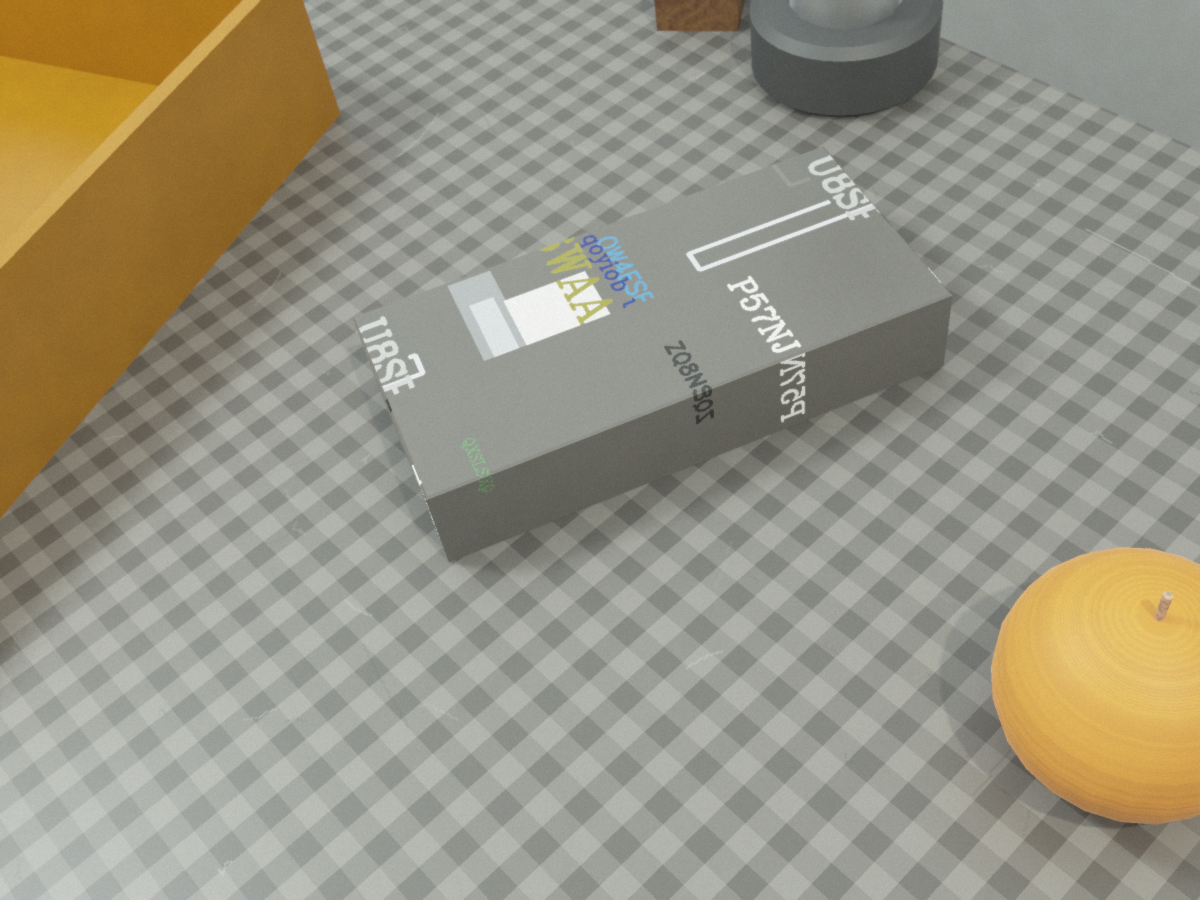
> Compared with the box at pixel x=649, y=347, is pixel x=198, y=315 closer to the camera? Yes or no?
No
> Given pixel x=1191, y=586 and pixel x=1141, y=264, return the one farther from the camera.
Pixel x=1141, y=264
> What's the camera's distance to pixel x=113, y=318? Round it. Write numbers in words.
Twenty inches
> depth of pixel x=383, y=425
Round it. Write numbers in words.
Nineteen inches
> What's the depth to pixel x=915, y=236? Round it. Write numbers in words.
Twenty inches
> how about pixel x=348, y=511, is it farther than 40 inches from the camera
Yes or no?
No
